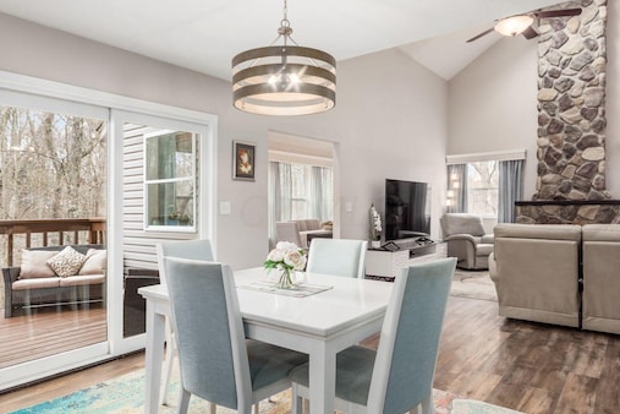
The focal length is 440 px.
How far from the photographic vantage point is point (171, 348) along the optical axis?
8.46 ft

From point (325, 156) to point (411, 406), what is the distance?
853 centimetres

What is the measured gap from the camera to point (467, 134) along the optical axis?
336 inches

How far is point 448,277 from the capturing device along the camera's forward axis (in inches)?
67.4

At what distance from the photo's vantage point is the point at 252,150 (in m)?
4.24

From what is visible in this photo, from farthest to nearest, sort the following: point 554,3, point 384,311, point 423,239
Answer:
point 423,239 > point 554,3 > point 384,311

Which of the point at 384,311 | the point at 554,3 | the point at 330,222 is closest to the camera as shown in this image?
the point at 384,311

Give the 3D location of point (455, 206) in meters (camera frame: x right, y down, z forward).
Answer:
(2.86, -0.01, 8.61)

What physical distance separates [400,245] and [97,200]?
416 centimetres

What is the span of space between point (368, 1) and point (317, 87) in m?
0.80

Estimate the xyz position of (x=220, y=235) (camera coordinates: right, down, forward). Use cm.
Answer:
(-79, 26, 392)

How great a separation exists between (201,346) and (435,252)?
6355mm

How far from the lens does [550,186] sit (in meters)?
7.04

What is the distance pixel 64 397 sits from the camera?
2605mm

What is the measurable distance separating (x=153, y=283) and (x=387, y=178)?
4053mm

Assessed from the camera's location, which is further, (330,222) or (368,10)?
(330,222)

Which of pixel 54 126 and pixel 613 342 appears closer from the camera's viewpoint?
pixel 54 126

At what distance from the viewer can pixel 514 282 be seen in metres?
4.14

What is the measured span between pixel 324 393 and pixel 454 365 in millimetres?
1895

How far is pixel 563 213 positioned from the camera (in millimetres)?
6764

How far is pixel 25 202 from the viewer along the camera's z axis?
2887 millimetres

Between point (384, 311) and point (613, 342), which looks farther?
point (613, 342)

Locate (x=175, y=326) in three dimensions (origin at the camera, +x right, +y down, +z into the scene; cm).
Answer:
(-56, 50, 184)
